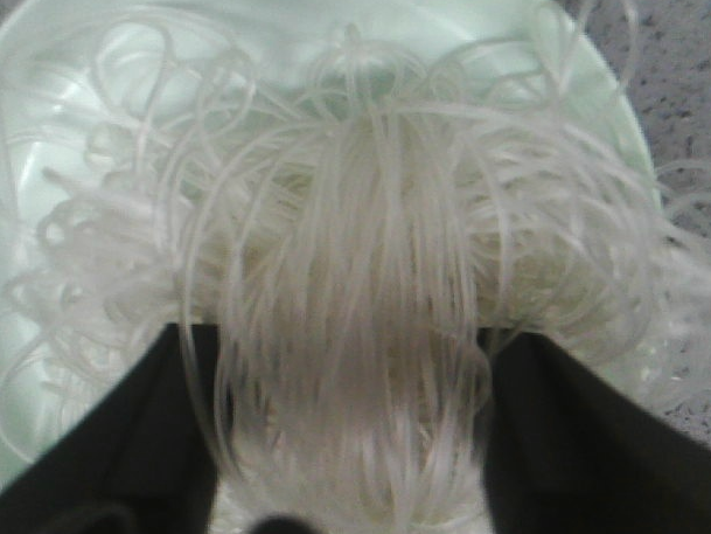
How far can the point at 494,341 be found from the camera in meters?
0.106

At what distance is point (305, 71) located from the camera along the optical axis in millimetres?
143

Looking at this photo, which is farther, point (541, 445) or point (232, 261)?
point (232, 261)

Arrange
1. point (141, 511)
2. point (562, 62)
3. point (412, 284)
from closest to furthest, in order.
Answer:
point (141, 511) < point (412, 284) < point (562, 62)

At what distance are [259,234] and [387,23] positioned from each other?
0.066 m

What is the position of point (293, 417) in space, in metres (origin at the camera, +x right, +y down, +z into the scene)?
(-0.011, 0.026, 0.102)

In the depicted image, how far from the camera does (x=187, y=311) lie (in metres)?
0.115

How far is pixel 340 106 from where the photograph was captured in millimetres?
140

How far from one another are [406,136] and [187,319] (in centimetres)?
5.5

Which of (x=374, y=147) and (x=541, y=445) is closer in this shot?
(x=541, y=445)

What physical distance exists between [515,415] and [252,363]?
0.146ft

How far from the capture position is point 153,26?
13.9cm

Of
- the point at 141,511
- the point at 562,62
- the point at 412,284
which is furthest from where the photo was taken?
the point at 562,62

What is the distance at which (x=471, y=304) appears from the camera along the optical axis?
10.4 centimetres

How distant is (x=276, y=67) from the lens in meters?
0.143

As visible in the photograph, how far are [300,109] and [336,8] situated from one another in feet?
0.089

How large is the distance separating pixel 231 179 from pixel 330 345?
4.7 cm

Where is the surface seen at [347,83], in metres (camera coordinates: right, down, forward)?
(-0.002, -0.045, 0.140)

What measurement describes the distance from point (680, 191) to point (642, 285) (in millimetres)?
44

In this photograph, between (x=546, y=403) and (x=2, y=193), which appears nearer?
(x=546, y=403)

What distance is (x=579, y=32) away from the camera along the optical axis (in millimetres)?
134

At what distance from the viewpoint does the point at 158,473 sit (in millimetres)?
77

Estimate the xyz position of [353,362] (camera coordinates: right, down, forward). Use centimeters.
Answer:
(0.0, 1.7, 10.1)
